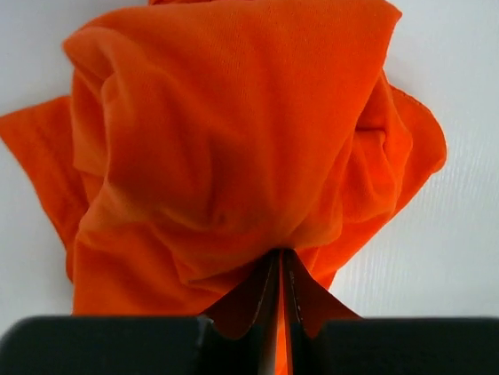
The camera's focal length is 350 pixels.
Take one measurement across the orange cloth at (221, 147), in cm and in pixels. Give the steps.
Physical size ≈ 18.2 cm
Edges: (45, 210), (393, 87)
Apparent size = √((393 − 45)² + (210 − 87)²) = 369 px
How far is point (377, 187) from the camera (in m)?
0.155
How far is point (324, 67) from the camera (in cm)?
10.9
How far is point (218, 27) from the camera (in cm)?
10.1
